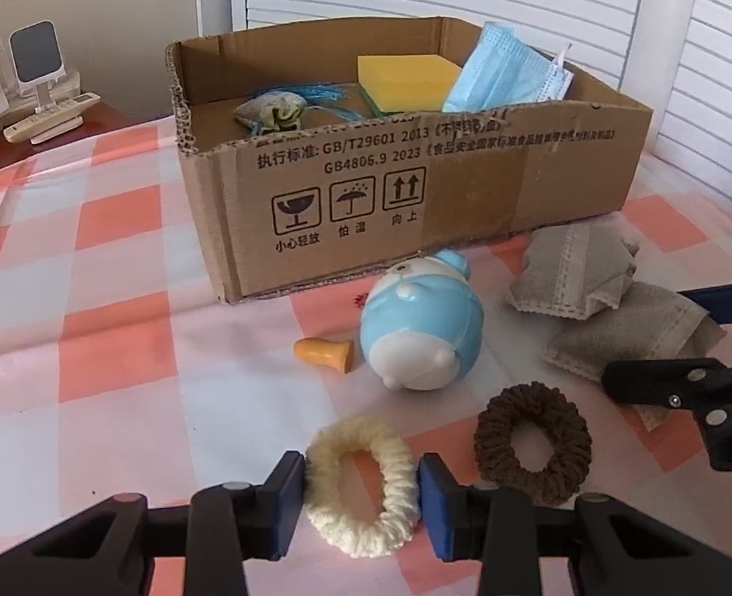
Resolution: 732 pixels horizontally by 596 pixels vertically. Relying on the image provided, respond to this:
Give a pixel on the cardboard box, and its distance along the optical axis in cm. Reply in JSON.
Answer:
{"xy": [570, 162], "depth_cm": 23.8}

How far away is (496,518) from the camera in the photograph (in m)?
0.082

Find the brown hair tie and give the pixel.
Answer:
[533, 442]

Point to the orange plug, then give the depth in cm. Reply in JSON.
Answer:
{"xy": [325, 355], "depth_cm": 18.9}

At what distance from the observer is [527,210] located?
0.249 m

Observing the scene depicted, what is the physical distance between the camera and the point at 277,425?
0.572ft

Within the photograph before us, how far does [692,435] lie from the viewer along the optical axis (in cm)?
17.1

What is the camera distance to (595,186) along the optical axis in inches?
10.16

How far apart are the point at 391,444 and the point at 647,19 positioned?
17.27 inches

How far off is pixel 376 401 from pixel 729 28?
42.9 cm

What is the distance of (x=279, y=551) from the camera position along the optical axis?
9.4 centimetres

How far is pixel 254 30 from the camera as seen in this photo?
352mm

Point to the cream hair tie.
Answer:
(359, 488)

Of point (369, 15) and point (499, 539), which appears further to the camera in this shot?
point (369, 15)

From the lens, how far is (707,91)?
0.344 metres

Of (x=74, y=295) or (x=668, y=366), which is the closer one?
(x=668, y=366)

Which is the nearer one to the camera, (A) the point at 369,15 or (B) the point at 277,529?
(B) the point at 277,529

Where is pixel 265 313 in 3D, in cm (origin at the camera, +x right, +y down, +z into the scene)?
(-4.4, 0.6, 21.6)

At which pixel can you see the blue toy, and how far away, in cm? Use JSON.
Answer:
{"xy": [423, 331], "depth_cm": 16.1}

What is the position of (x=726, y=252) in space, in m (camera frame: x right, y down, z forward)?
(0.238, -0.036, 0.269)

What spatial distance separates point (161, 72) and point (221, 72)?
60.6 centimetres

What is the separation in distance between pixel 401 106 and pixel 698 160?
0.293 metres
